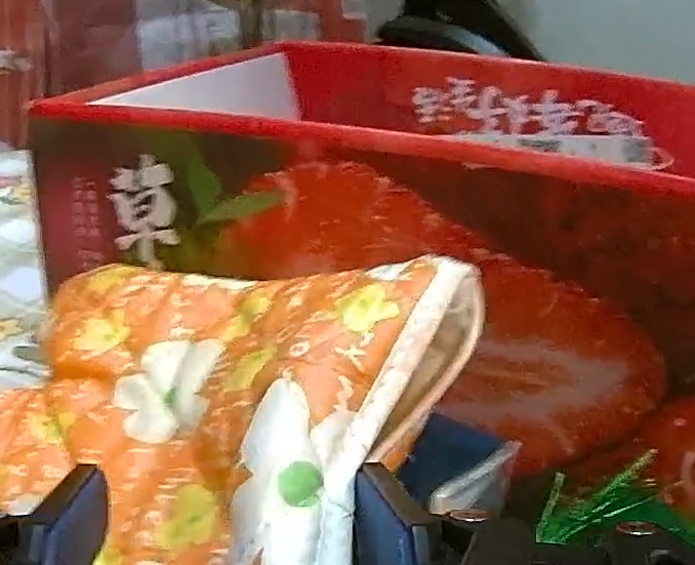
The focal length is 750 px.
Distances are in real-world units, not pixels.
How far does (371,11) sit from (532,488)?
1.082 m

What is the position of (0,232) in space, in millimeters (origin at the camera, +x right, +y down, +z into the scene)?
(-243, -37, 502)

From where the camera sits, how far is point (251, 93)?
42.9 cm

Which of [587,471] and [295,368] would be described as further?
[587,471]

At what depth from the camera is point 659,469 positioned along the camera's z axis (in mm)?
225

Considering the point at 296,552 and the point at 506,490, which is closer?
the point at 296,552

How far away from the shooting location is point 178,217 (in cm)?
26.5

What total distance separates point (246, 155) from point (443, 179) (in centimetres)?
6.6

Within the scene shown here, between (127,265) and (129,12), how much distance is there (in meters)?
0.598

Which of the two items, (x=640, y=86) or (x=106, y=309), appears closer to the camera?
(x=106, y=309)

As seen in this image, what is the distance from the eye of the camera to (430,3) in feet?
3.679

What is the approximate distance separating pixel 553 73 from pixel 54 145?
0.270 metres

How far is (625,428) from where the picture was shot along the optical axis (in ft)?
0.739

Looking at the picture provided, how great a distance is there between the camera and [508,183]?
21.4 centimetres

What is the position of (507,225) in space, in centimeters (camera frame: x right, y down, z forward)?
(4.7, -1.6, 21.9)

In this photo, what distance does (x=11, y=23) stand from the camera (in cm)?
66.7

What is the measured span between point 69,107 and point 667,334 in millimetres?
221

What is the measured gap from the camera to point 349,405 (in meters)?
0.153

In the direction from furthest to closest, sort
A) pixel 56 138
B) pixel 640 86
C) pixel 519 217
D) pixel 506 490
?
pixel 640 86
pixel 56 138
pixel 506 490
pixel 519 217

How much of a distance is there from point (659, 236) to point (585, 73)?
9.05 inches

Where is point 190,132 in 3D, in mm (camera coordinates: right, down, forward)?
(-52, -51, 251)

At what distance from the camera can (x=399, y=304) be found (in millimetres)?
168

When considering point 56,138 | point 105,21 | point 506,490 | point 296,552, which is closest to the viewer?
point 296,552
